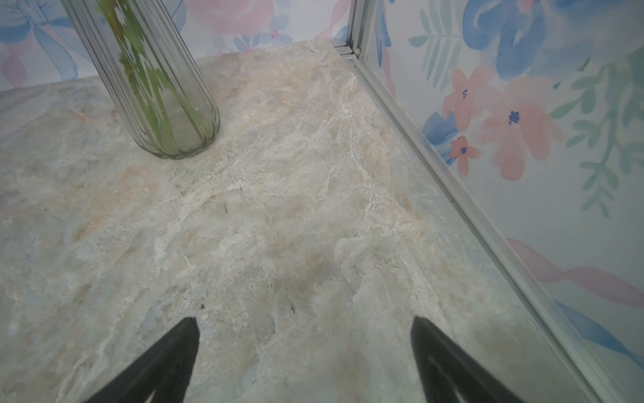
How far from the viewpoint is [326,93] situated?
348mm

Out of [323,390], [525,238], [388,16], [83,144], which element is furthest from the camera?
[388,16]

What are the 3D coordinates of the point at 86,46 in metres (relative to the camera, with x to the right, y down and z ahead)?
(-0.191, -0.127, 0.197)

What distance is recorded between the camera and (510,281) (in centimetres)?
21.3

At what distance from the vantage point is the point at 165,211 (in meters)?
0.244

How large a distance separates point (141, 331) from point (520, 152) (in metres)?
0.398

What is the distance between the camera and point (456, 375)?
0.223ft

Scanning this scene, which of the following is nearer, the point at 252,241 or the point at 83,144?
the point at 252,241

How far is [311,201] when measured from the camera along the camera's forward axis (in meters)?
0.250

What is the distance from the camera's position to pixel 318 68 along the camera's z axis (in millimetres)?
384

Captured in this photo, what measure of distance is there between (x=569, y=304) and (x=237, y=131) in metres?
0.411

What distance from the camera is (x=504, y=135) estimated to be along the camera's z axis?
251 mm

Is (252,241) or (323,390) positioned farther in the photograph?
(252,241)

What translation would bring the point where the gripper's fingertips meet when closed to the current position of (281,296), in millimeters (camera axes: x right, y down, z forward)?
(-19, 29, 106)

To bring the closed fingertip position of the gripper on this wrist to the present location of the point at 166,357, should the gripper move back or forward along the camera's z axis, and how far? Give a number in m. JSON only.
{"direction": "back", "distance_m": 0.025}

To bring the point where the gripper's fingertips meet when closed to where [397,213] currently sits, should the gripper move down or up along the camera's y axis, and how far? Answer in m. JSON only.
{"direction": "up", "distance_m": 0.038}

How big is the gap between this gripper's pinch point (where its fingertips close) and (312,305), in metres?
0.108

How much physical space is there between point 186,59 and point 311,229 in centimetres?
21.3

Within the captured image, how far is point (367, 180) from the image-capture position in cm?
26.5

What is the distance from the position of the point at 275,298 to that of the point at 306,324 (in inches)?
1.31

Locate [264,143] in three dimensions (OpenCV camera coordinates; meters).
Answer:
(-0.052, -0.071, 0.295)

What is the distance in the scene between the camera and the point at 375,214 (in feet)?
0.793

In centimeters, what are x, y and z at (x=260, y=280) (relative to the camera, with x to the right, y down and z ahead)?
(-4.1, 6.8, 20.7)

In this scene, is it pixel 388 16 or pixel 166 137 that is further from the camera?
pixel 388 16

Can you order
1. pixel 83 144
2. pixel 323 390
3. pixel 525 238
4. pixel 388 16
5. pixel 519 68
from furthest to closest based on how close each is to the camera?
pixel 388 16 > pixel 83 144 > pixel 525 238 > pixel 519 68 > pixel 323 390

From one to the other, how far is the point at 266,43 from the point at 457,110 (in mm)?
354

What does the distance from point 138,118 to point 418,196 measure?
12.29 inches
